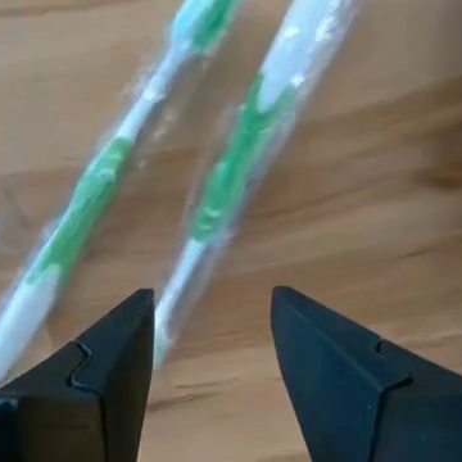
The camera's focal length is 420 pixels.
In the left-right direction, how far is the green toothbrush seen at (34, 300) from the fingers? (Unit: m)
left 0.07 meters
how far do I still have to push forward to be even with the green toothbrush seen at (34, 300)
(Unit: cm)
roughly 4 centimeters
